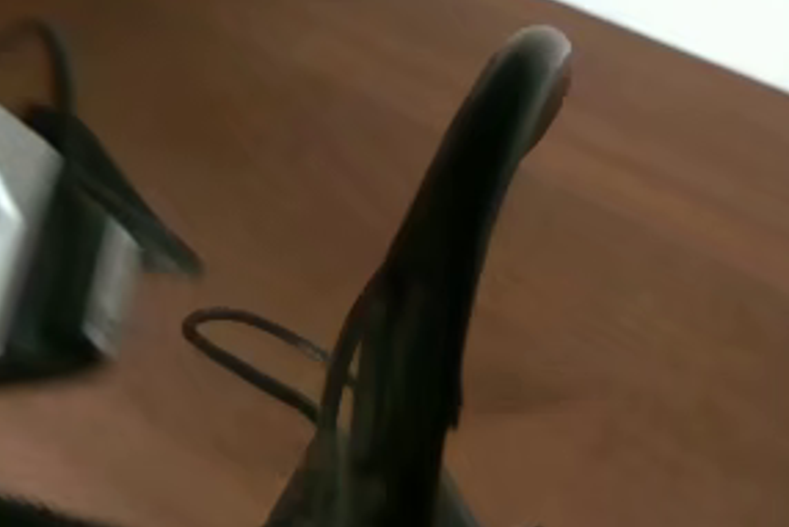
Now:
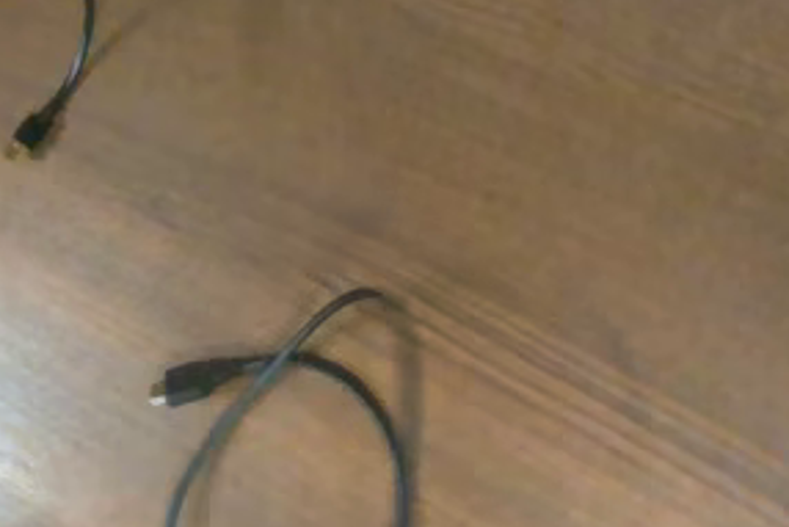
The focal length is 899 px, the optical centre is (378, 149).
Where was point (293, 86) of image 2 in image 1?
[282, 304]
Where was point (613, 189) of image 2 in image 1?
[549, 420]
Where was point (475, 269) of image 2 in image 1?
hidden
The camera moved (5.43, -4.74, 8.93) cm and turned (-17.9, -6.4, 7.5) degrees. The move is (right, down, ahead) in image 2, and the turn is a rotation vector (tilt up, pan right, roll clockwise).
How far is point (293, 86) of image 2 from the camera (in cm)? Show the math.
Same point in image 1: (282, 304)
Lens distortion: small
Without the rotation = (282, 304) rotated by (17.9, 6.4, -7.5) degrees = (386, 26)
Parallax in x = 386 − 293 = 93 px
Pixels from centre = 386 − 378 = 8 px
Depth = (focal length × move right − pixels from centre × move ahead) ÷ parallax = (899 × 5.43 − 8 × 8.93) ÷ 93 = (4881.57 − 71.44) ÷ 93 = 4810.13 ÷ 93 = 51.7 cm
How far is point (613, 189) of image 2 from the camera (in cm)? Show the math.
Same point in image 1: (549, 420)
Lens distortion: small
Without the rotation = (549, 420) rotated by (17.9, 6.4, -7.5) degrees = (663, 105)
Parallax in y = 105 − 189 = -84 px
Pixels from centre = 105 − 149 = -44 px
Depth = (focal length × move down − pixels from centre × move ahead) ÷ parallax = (899 × (-4.74) − (-44) × 8.93) ÷ (-84) = (-4261.26 − (-392.92)) ÷ (-84) = -3868.34 ÷ (-84) = 46.1 cm
